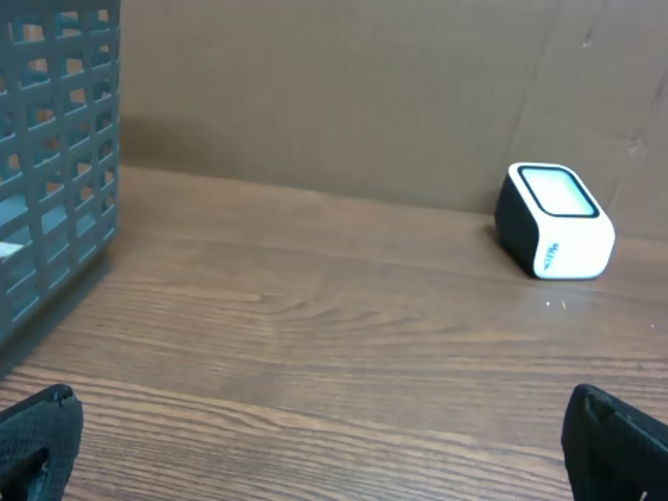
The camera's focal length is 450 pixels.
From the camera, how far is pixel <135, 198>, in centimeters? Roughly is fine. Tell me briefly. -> Pixel <135, 198> sits 55cm from the camera.
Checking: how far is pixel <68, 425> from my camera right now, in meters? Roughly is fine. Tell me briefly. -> In camera coordinates, pixel <68, 425> has a depth of 0.08m.
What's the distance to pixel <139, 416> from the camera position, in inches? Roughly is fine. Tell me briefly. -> Looking through the camera, pixel <139, 416> is about 11in away.
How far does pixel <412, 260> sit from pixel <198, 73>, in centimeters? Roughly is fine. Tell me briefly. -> The real-world distance between pixel <198, 73> and pixel <412, 260> is approximately 37cm.
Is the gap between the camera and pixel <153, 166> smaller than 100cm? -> yes
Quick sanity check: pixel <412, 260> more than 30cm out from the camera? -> yes
